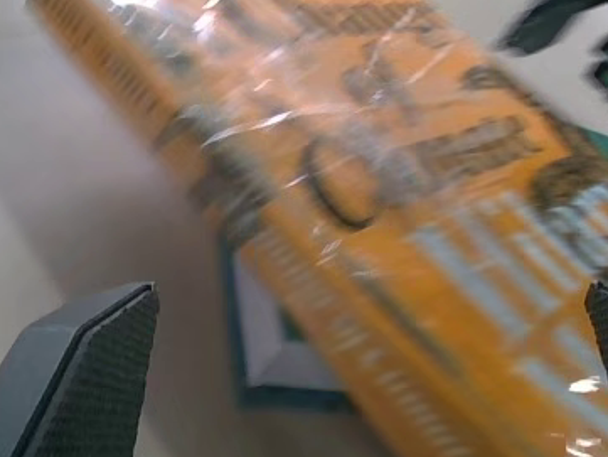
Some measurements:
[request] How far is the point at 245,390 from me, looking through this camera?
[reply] The camera sees the point at 245,390 at a depth of 18.3 centimetres.
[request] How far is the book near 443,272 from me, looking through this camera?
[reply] The camera sees the book near 443,272 at a depth of 17.1 centimetres.
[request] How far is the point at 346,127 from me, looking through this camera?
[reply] The camera sees the point at 346,127 at a depth of 19.6 centimetres.
